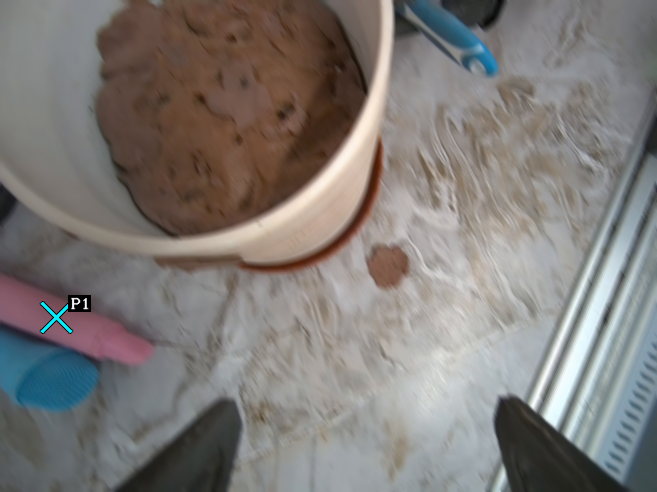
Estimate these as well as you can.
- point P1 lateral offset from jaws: 27.9 cm left
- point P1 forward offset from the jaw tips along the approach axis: 13.5 cm
